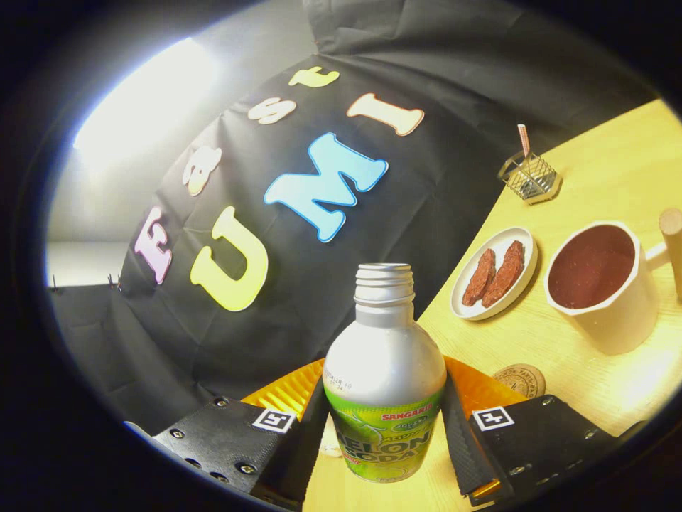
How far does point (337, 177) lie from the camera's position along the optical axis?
0.641 metres

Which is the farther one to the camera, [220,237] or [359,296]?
[220,237]

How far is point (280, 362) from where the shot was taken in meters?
0.620

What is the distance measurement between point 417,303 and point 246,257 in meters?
0.508

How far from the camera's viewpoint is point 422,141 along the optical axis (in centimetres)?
62.5

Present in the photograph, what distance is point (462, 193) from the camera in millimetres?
592

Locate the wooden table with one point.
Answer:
(635, 163)

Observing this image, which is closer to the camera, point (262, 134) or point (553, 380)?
point (553, 380)

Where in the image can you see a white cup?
[603, 284]

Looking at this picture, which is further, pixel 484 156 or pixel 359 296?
pixel 484 156

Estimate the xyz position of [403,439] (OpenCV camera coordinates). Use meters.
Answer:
(0.025, 0.107, 0.079)

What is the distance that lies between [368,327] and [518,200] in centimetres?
52.8

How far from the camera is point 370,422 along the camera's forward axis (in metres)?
0.080

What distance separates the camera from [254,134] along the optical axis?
2.378 ft

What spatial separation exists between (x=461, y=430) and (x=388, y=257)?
1.841 feet

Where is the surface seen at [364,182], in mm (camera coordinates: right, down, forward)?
(58, -240, 630)

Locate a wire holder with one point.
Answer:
[530,178]

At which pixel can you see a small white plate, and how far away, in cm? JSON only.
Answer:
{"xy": [525, 242], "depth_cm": 27.2}

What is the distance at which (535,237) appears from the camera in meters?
0.274

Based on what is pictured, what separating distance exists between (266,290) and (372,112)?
74.5 cm

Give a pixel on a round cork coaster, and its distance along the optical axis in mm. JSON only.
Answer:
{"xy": [521, 379], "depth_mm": 135}

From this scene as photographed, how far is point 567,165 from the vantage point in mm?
272

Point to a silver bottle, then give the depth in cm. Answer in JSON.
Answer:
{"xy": [383, 377], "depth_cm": 8.3}
